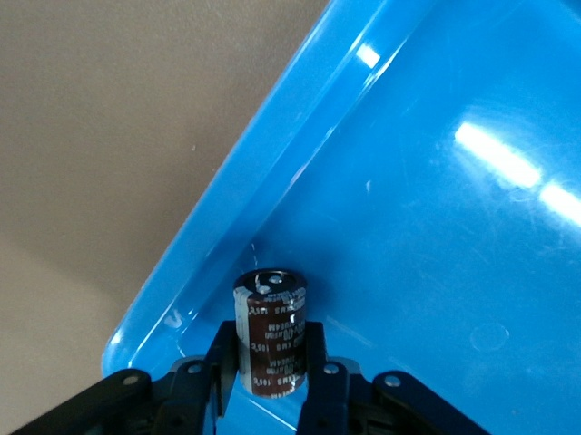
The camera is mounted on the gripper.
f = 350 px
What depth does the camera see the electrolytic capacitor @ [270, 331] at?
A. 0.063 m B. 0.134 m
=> B. 0.134 m
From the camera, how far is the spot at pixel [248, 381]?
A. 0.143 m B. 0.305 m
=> A. 0.143 m
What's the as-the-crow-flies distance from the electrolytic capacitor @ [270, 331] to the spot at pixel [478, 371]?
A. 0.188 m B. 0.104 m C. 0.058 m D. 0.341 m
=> B. 0.104 m
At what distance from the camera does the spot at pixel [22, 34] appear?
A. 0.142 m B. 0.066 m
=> A. 0.142 m
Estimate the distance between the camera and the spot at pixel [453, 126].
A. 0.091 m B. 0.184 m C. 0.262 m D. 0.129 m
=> D. 0.129 m
